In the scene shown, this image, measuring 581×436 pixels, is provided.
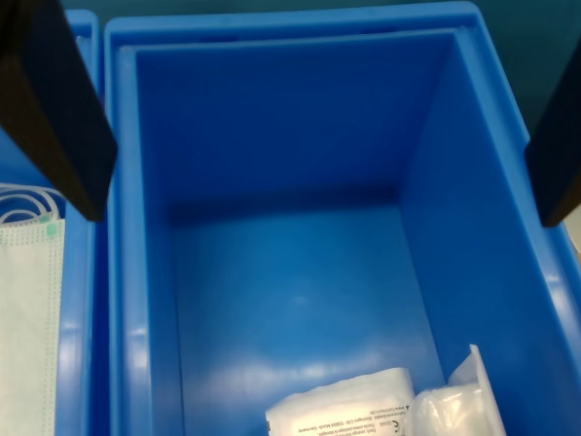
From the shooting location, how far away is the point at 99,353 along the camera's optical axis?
0.183 meters

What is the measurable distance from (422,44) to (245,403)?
0.595 ft

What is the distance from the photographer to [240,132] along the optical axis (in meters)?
0.287

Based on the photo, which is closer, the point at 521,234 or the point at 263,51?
the point at 521,234

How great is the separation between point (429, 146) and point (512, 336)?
0.342ft

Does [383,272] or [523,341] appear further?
[383,272]

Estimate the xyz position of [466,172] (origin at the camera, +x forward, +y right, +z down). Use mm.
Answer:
(252, 74, -19)

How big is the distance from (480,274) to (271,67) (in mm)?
123

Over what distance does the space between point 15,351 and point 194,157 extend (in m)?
0.122

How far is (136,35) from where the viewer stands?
0.231 m

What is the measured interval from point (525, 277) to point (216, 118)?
148mm

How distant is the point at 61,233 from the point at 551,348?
236mm

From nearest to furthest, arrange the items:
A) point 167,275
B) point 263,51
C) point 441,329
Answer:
point 263,51, point 167,275, point 441,329

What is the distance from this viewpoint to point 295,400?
0.267 metres

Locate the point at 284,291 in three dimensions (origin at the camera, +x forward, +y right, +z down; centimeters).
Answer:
(31.5, -0.3, 3.9)

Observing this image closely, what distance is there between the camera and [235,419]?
0.281 metres

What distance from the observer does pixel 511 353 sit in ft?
0.745

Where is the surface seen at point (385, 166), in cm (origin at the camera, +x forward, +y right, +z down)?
(33.1, 5.3, -2.8)

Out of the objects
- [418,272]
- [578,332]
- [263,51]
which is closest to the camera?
[578,332]

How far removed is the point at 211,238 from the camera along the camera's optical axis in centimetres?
32.7

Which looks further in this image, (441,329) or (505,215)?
(441,329)

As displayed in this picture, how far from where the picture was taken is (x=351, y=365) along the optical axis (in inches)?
11.73

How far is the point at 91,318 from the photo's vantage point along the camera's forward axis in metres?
0.183
